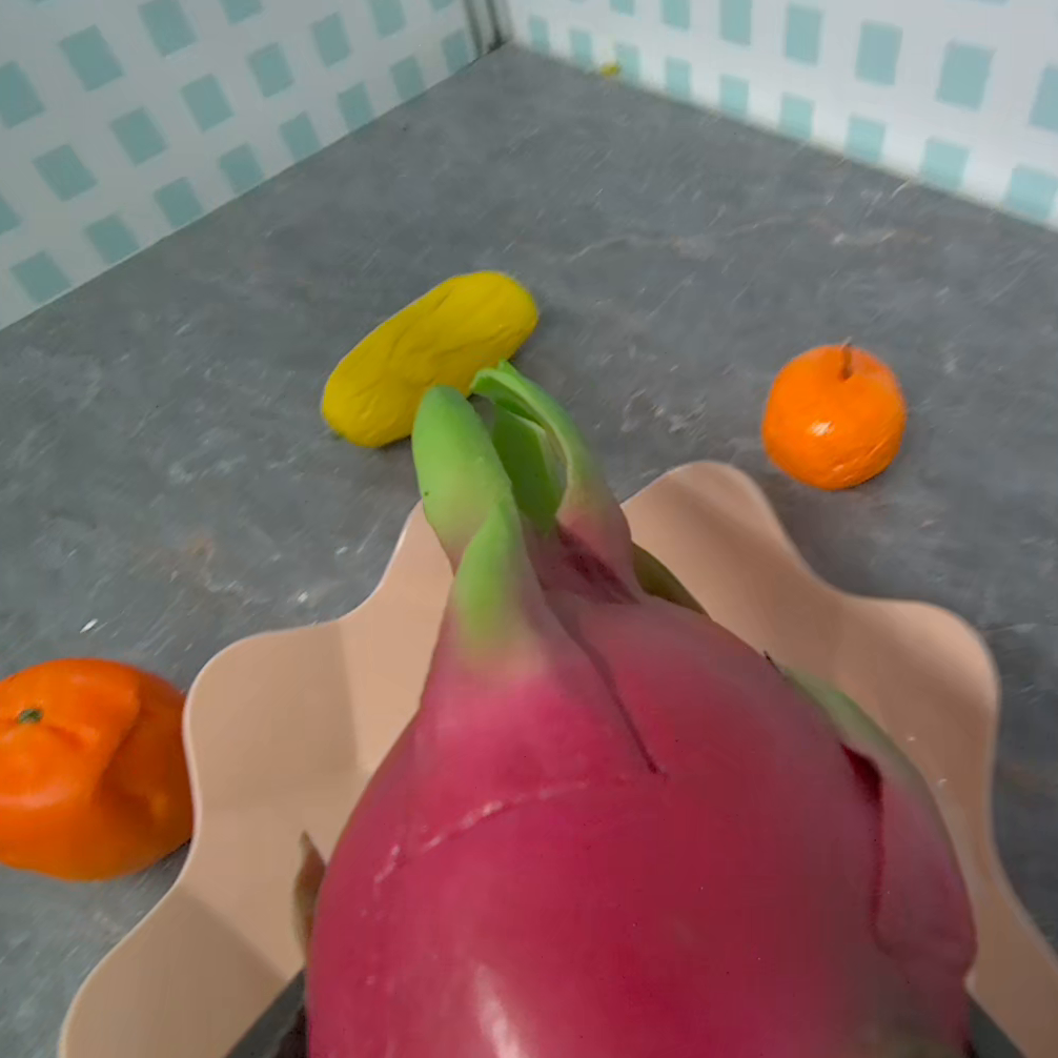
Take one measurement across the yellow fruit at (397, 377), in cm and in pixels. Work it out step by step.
Actual size ≈ 12.0 cm
Opposite edges: (332, 428), (519, 283)
Apparent size = sqrt((519 - 332)^2 + (428 - 283)^2) = 237 px
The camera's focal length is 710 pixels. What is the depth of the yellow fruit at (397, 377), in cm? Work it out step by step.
Distance = focal length * actual size / apparent size = 710 * 12.0 / 237 = 35.9 cm
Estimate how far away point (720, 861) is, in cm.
6.7
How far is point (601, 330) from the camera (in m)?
0.404
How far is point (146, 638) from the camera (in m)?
0.331
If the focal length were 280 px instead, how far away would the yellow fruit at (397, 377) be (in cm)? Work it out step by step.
Distance = focal length * actual size / apparent size = 280 * 12.0 / 237 = 14.2 cm
